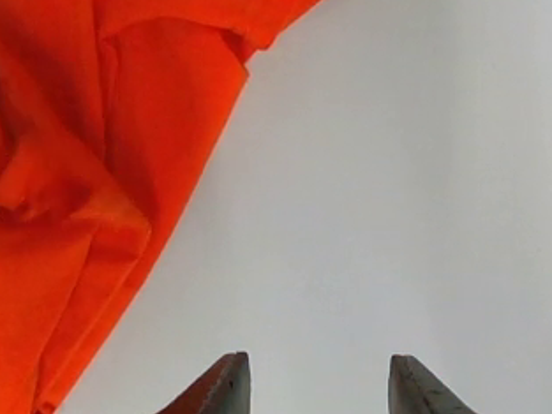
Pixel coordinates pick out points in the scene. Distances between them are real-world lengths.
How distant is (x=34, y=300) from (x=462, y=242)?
208 millimetres

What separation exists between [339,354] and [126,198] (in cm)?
13.4

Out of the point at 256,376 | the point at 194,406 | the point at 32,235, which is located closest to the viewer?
the point at 194,406

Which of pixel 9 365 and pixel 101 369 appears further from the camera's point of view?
pixel 101 369

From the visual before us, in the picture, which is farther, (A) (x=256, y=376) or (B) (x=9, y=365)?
(A) (x=256, y=376)

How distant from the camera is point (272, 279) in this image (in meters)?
0.351

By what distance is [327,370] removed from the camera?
0.354m

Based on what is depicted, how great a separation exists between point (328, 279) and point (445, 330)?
0.067 m

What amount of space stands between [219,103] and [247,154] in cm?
3.3

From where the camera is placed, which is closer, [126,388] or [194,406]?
[194,406]

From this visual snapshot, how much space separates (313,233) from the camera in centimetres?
34.8

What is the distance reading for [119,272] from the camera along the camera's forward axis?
12.76 inches

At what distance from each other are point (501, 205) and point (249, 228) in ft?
0.421

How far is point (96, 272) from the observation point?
32.2 centimetres

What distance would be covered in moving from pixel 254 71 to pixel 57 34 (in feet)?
0.295

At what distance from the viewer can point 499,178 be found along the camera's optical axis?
1.120 feet

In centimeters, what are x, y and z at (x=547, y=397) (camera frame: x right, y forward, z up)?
(14.7, 35.0, -10.2)

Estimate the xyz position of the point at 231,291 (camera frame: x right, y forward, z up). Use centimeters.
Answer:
(-2.2, 35.2, -4.3)

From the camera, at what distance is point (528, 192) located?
13.44 inches

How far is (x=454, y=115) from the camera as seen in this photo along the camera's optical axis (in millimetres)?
340

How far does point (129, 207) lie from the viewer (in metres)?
0.326

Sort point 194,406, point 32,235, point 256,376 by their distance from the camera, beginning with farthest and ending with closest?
1. point 256,376
2. point 32,235
3. point 194,406

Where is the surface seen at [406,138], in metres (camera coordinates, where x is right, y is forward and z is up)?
(0.065, 0.342, 0.034)
